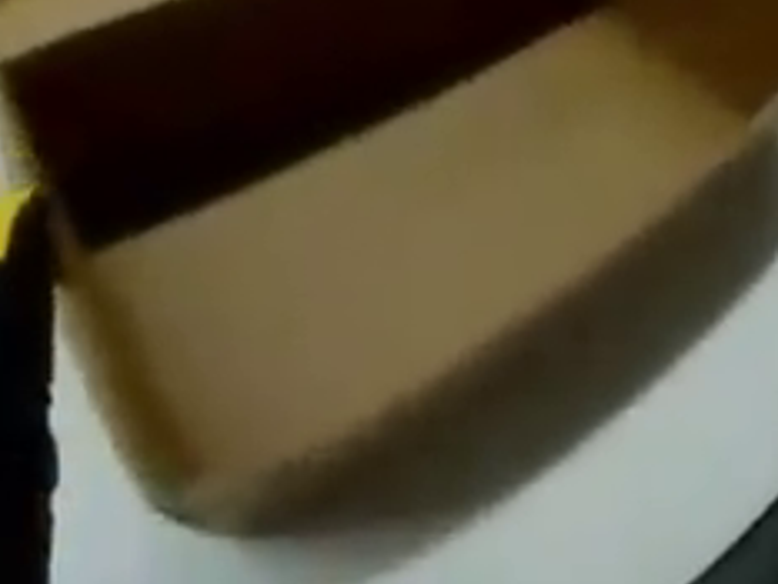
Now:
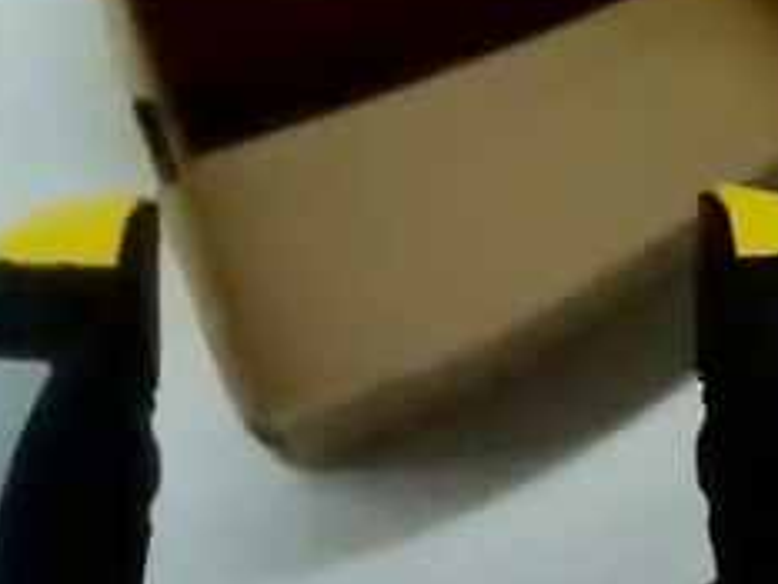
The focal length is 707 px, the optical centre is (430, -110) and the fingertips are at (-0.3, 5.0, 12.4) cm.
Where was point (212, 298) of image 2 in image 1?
[111, 387]
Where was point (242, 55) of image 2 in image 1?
[131, 149]
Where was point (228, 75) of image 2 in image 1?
[119, 170]
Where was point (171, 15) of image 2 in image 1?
[60, 117]
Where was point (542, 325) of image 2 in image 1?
[430, 395]
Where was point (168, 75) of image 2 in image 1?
[59, 177]
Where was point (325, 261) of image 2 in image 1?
[222, 344]
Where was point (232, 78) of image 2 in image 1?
[123, 173]
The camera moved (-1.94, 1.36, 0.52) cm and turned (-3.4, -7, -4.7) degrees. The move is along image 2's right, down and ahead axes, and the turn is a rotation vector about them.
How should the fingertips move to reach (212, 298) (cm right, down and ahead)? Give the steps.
In image 1: (111, 387)
Lens distortion: too large to triangulate
Depth by eye ≈ 13.1 cm
Right of the camera ≈ -4.8 cm
Down from the camera ≈ 8.9 cm
Offset = (right, down, depth) - fingertips = (-4.8, 8.9, 13.1) - (-0.3, 5.0, 12.4) = (-4.5, 3.9, 0.7) cm
Between the fingers? no
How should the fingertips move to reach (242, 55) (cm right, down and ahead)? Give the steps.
In image 1: (131, 149)
Lens distortion: too large to triangulate
Depth by eye ≈ 25.1 cm
Right of the camera ≈ -7.0 cm
Down from the camera ≈ 6.1 cm
Offset = (right, down, depth) - fingertips = (-7.0, 6.1, 25.1) - (-0.3, 5.0, 12.4) = (-6.7, 1.1, 12.7) cm
Between the fingers? no
